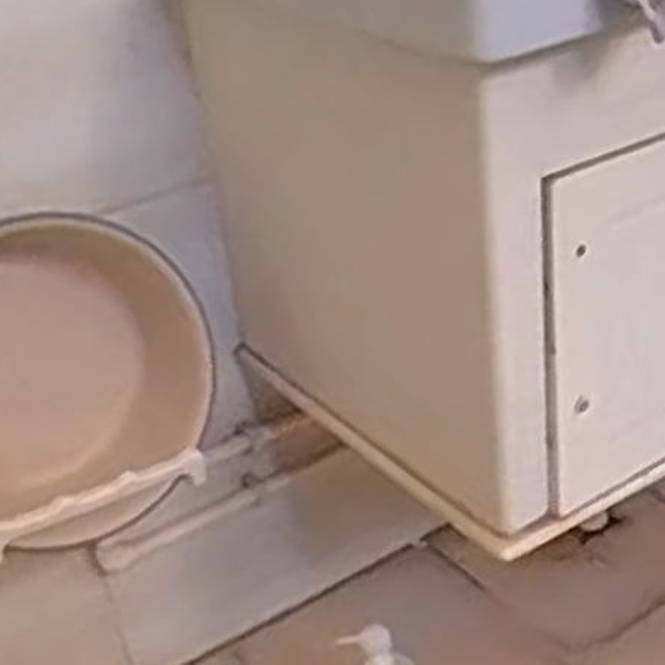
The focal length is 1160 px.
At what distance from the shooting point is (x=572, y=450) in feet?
3.094

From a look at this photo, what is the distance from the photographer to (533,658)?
1412 millimetres

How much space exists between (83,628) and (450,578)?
1.517ft

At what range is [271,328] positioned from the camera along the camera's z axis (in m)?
1.171

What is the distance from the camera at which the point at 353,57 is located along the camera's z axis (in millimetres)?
838

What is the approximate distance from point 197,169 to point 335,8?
343 mm

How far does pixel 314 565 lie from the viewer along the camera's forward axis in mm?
1459

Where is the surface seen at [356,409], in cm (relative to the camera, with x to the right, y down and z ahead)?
(2.4, 7.4, 110.7)

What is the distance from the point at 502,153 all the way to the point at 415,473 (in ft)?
1.188

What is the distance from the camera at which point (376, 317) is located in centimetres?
101.5

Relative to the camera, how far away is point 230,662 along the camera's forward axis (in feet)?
4.598

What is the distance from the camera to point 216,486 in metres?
1.369

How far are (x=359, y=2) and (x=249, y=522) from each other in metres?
0.769

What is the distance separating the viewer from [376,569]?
148.3cm

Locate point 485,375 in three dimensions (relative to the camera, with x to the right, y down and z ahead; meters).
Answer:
(0.125, 0.035, 0.937)

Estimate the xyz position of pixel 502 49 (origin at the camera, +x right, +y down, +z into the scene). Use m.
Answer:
(0.110, -0.180, 0.743)

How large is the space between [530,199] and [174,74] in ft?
1.388

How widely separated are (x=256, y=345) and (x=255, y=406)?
13.4 cm
